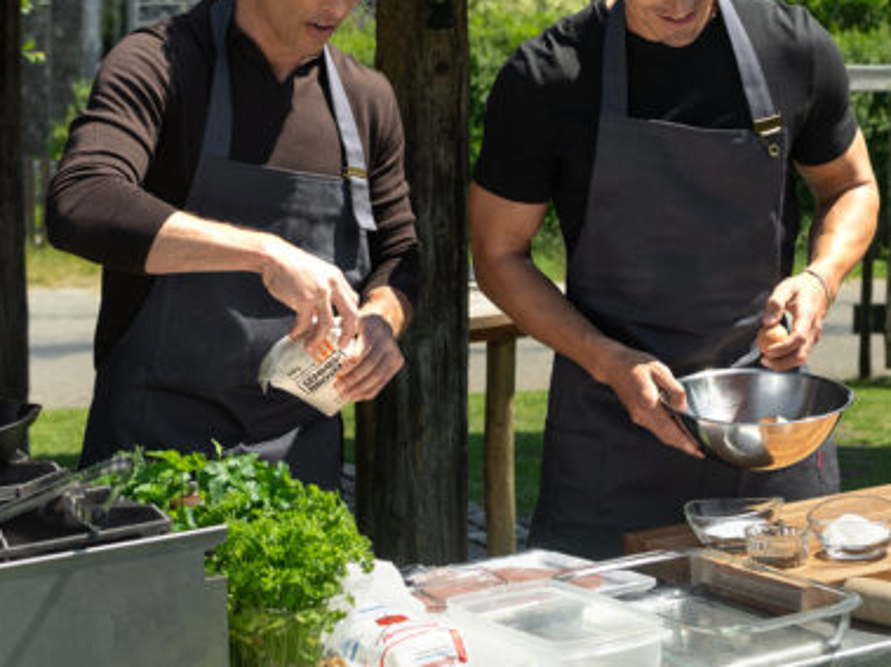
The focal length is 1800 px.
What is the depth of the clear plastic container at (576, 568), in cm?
241.2
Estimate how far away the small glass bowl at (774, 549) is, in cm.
243.9
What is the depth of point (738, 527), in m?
2.56
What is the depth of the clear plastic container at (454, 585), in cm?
237.7
